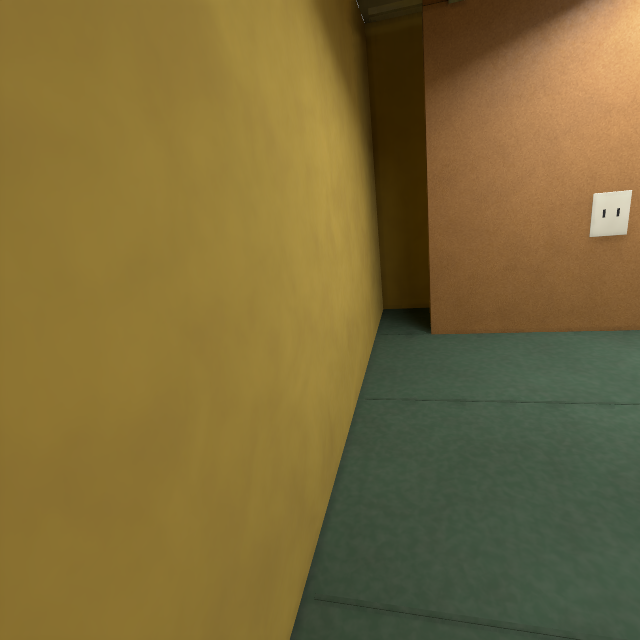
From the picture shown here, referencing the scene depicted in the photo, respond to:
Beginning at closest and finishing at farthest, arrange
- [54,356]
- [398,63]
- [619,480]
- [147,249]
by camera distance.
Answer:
[54,356] → [147,249] → [619,480] → [398,63]

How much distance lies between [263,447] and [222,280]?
1.778ft

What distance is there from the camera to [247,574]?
109.1cm

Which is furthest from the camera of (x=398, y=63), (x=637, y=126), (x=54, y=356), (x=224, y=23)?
(x=398, y=63)

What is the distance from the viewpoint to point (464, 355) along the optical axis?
341.3 centimetres

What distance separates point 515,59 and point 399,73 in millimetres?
1305

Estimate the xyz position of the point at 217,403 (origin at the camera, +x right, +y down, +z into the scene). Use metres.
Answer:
(-0.248, 0.202, 0.963)

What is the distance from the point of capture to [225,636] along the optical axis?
0.966 meters

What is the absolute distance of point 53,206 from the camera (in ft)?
1.804

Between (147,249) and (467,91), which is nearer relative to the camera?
(147,249)

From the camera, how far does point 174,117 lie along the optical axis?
829mm

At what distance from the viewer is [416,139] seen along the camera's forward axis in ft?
13.865

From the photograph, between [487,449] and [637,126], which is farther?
[637,126]

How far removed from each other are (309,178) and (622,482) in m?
2.058

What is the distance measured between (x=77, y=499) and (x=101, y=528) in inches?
2.97

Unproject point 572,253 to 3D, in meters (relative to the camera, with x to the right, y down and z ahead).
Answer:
(2.172, -0.572, 3.431)

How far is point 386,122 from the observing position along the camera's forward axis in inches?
166.89

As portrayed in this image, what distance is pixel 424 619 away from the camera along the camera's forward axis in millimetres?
1408

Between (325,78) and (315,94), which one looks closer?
(315,94)

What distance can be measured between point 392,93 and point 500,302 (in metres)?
2.415

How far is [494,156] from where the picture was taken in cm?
333.0

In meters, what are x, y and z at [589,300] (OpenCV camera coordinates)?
(2.379, -0.172, 3.521)

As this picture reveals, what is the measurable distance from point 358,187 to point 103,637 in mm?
3148
